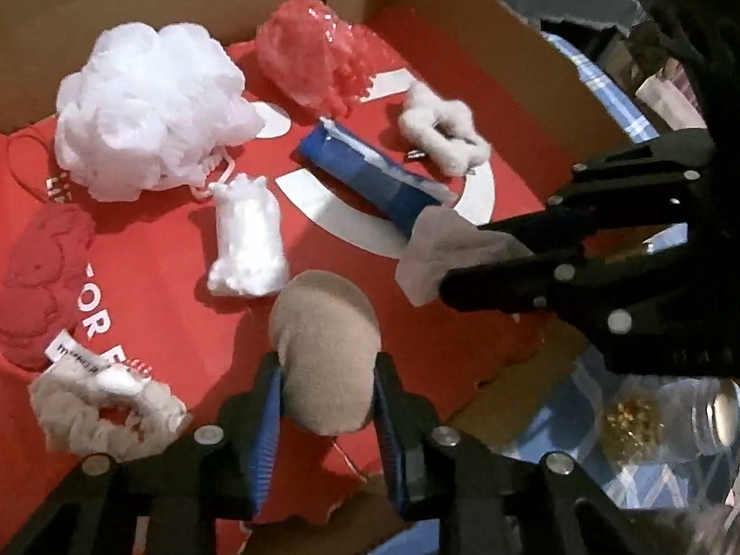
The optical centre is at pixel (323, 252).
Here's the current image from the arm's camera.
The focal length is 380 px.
Operator: Using the camera axes x right, y down, z forward, what are the x, y, z coordinates of the beige soft ball in cm?
Robot: (-0.1, 1.7, 11.1)
Operator: Determine the vector, in cm, from the camera's origin to the white puff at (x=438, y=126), with components along x right, y down, z forward.
Robot: (6.8, -8.7, 21.7)
